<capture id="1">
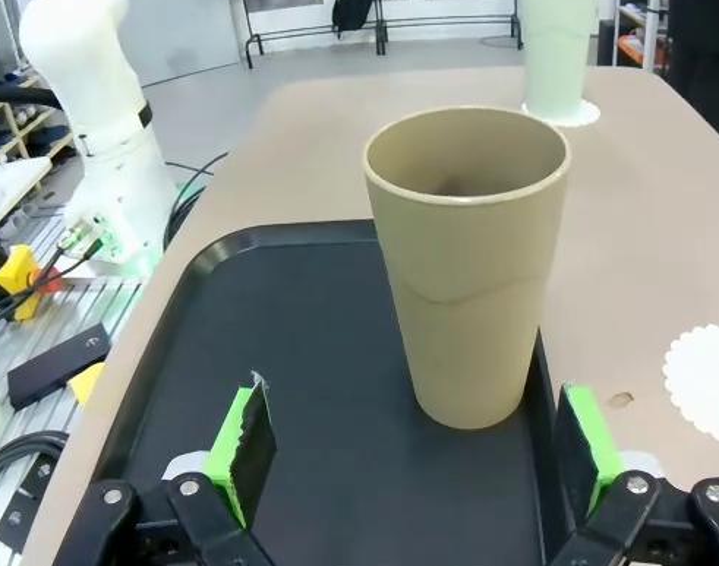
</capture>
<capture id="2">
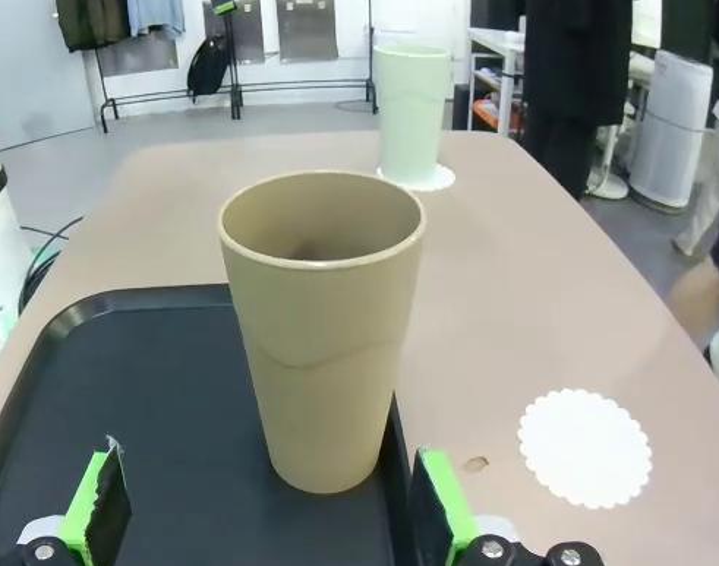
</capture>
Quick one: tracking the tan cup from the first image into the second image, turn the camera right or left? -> Left.
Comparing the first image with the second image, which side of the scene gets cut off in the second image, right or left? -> Left.
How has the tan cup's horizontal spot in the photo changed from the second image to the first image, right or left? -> Right.
